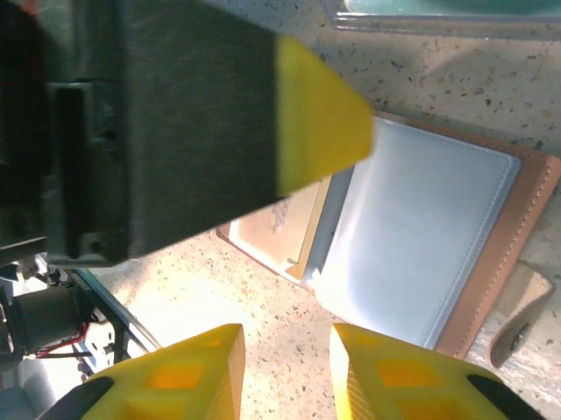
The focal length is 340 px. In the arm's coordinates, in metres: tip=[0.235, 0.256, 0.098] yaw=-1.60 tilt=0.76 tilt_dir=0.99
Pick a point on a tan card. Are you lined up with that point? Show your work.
Tan card: at (294, 223)
Spot straight below the gripper: (395, 277)
Error right in the image ≈ -0.056 m
Error up in the image ≈ 0.020 m
Image right, in the arm's axes = (cos(yaw), sin(yaw)) = (cos(-1.60), sin(-1.60)) = (-0.029, -1.000)
Image up, in the arm's axes = (-sin(yaw), cos(yaw)) = (1.000, -0.029)
Move = error right · image right + error up · image up = -0.056 · (-0.029, -1.000) + 0.020 · (1.000, -0.029) = (0.022, 0.055) m
Target = tip + move = (0.235, 0.256) + (0.022, 0.055) = (0.257, 0.311) m
Length of the move = √(0.022² + 0.055²) = 0.059 m
Lined up (within 0.02 m)? 0.059 ≥ 0.02, so no
